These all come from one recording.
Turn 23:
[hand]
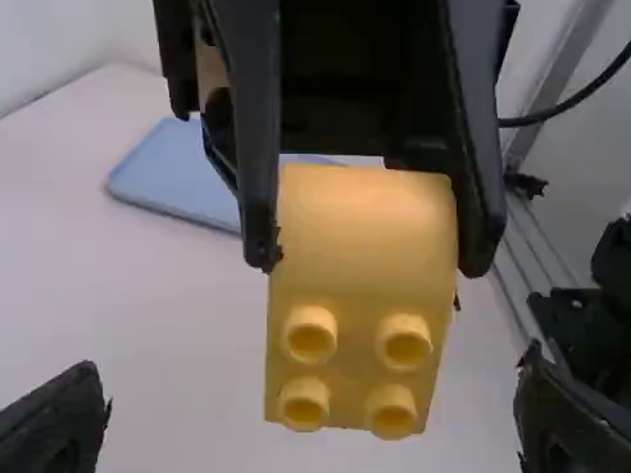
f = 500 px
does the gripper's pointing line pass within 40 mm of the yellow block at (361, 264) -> yes
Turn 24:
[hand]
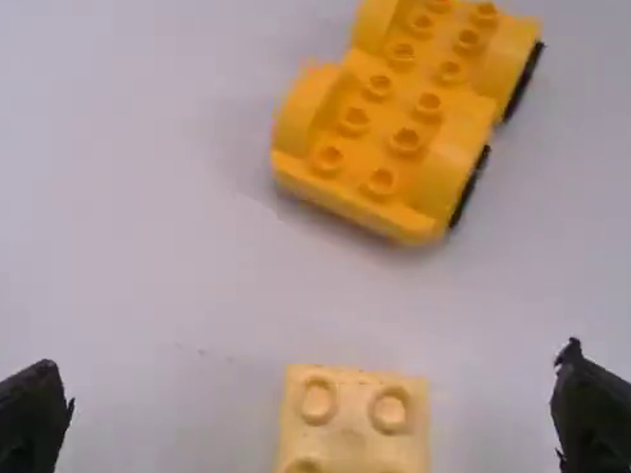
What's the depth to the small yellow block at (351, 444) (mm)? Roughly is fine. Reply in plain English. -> The small yellow block at (351, 444) lies at roughly 103 mm from the camera.
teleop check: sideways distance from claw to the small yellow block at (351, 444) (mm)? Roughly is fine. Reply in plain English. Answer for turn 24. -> Compared with the fingertips, the small yellow block at (351, 444) sits off to the side by 8 mm right.
